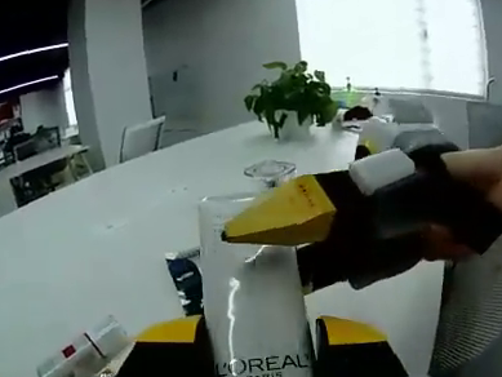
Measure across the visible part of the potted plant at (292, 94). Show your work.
Physical size ≈ 36.0 cm
Opposite edges: (246, 107), (329, 85)
Size in the image = √((329 − 246)² + (107 − 85)²) = 86 px
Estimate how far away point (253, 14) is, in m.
2.42
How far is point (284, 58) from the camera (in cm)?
245.2
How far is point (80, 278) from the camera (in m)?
0.35
